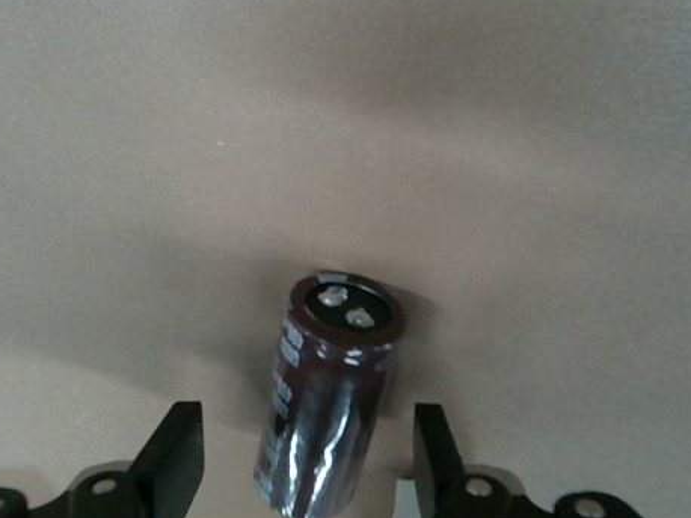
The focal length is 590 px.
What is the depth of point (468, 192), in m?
0.141
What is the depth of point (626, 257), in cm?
14.3
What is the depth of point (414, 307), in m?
0.157
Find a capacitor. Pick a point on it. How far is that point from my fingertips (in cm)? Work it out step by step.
Where the fingertips would meet: at (306, 451), depth ≈ 16.4 cm
Capacitor: at (343, 328), depth ≈ 13.4 cm
Ahead = object depth - fingertip depth = 13.4 - 16.4 = -3.0 cm
Right of the fingertips ≈ 1.0 cm
Down from the fingertips ≈ -4.0 cm
Total distance = √(ahead² + right² + down²) = √((-3.0)² + 1.0² + (-4.0)²) = 5.1 cm
